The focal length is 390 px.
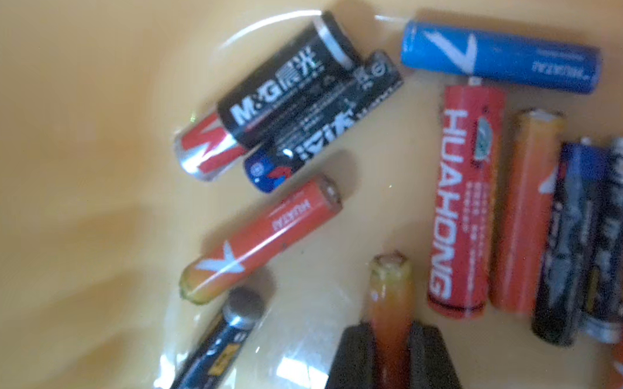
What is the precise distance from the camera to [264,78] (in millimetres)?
89

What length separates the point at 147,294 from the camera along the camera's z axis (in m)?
0.119

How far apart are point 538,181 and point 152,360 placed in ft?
0.361

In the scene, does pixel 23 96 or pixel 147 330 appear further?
pixel 147 330

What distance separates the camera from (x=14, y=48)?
0.076m

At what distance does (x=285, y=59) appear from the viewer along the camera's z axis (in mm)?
87

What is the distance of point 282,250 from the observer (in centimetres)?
10.3

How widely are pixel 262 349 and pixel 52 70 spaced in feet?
0.259

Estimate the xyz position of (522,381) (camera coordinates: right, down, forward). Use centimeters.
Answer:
(5.4, 4.4, 9.9)

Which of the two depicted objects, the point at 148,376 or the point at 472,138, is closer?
the point at 472,138

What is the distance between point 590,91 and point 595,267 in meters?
0.037

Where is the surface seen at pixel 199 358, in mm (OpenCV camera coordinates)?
(-26, 37, 113)

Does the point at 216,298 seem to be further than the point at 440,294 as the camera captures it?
Yes

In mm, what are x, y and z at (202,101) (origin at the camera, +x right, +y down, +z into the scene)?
(-26, -22, 103)

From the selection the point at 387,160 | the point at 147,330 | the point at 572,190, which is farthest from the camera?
the point at 147,330

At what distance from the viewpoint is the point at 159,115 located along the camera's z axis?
0.103 m

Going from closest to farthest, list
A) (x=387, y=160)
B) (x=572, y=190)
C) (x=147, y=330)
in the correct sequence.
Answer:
(x=572, y=190) < (x=387, y=160) < (x=147, y=330)

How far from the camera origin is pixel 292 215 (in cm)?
9.8

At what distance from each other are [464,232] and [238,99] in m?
0.058

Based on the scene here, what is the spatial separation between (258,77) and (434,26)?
4.0 centimetres

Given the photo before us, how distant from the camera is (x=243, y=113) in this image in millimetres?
91

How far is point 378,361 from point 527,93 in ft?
0.219

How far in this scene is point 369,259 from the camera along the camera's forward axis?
10.6cm
